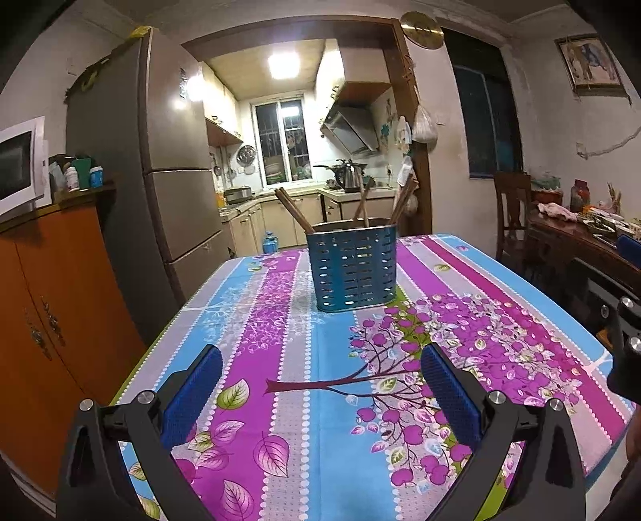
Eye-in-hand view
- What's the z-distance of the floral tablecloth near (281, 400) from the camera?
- About 263 millimetres.
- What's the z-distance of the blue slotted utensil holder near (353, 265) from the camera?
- About 397 millimetres.
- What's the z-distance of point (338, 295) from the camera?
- About 419 millimetres.
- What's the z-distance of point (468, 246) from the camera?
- About 641 millimetres.
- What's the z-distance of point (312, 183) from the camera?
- About 3389 millimetres.
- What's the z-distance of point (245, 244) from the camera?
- About 2072 millimetres.
